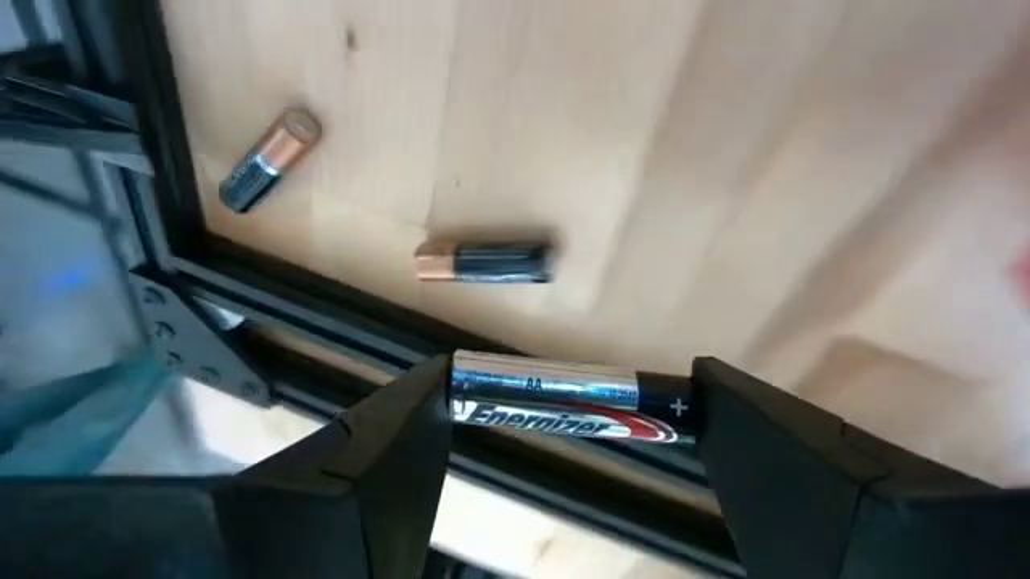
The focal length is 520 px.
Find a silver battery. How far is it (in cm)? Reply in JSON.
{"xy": [494, 378], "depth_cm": 9.9}
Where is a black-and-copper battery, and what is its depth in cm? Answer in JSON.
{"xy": [287, 142], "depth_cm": 16.8}
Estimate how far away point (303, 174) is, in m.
0.19
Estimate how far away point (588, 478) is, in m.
0.23
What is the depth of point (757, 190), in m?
0.15
